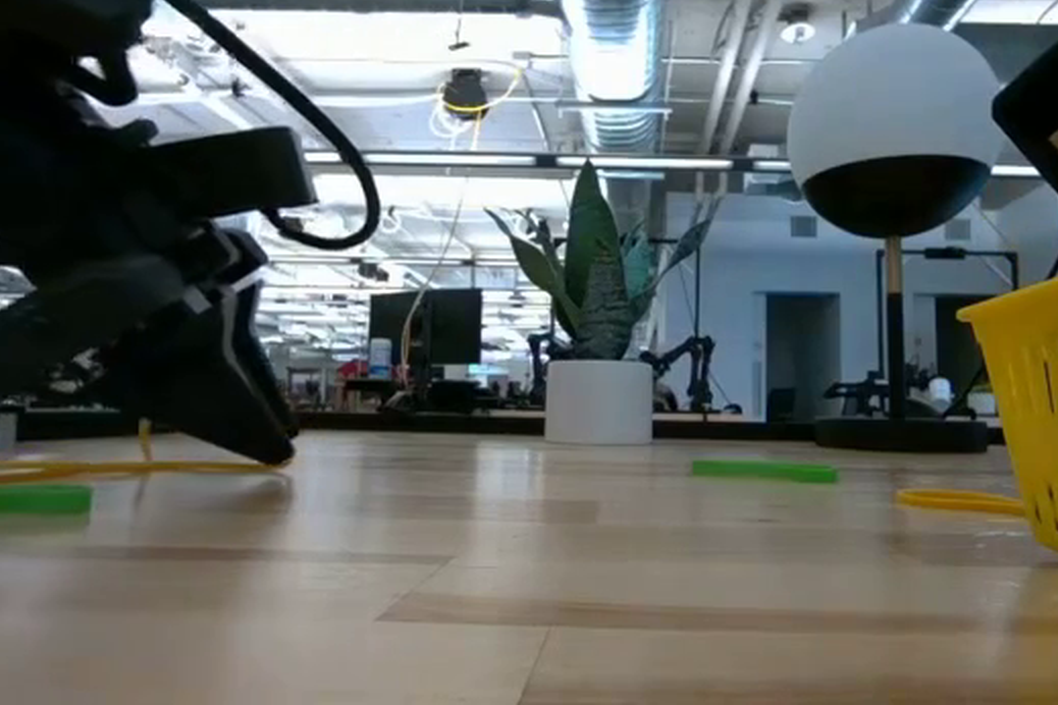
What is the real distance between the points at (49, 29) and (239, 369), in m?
0.13
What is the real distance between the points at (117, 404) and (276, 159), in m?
0.11
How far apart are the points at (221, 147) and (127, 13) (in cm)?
5.6
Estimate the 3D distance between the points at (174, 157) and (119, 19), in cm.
5.6
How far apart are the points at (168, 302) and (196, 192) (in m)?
0.07
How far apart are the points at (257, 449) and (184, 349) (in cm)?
5.1
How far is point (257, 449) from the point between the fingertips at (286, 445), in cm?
2.3
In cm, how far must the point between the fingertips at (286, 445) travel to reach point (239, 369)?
5.1
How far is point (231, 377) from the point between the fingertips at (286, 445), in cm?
5.3
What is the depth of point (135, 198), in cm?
24.3
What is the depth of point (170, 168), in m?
0.25
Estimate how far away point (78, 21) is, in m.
0.20
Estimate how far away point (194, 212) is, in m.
0.26
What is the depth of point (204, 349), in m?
0.26
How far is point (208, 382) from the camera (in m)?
0.27
